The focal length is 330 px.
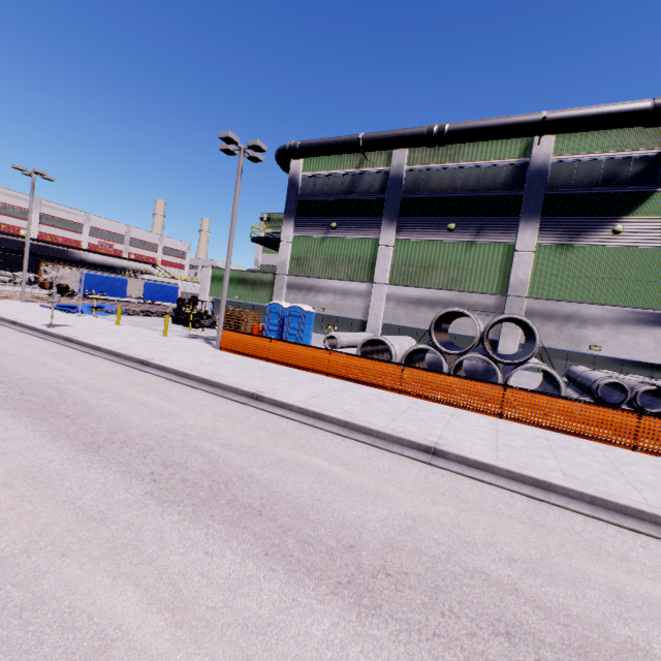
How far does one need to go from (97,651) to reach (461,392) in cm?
1058

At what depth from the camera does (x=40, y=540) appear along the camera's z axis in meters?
3.58

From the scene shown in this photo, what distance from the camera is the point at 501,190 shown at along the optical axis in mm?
18969

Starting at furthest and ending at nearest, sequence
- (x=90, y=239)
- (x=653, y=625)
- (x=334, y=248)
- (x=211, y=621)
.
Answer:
(x=90, y=239), (x=334, y=248), (x=653, y=625), (x=211, y=621)

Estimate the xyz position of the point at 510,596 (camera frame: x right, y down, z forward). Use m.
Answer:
(2.04, 3.01, 3.74)

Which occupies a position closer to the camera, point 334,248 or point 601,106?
point 601,106

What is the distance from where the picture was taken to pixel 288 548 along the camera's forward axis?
13.1 feet

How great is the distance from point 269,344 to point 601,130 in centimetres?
2002

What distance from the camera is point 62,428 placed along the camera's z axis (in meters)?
6.25

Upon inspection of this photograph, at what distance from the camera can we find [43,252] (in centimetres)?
5944

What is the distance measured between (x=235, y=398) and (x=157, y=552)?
5.88 metres

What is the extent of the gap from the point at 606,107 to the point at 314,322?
19.5 metres

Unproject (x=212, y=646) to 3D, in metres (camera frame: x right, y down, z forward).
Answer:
(-0.99, 2.63, 2.76)

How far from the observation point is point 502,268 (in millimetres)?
18906

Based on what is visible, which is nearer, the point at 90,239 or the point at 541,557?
the point at 541,557

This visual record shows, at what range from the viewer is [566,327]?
57.5ft

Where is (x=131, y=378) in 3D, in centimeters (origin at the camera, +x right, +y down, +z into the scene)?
(-611, 148, 1016)

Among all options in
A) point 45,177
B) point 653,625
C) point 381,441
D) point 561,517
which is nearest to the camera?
point 653,625

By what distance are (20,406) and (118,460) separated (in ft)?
11.3

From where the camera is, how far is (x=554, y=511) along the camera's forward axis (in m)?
5.77

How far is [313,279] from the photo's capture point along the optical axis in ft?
80.1

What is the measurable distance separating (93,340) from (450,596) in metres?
15.7

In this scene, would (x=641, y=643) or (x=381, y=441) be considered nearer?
(x=641, y=643)
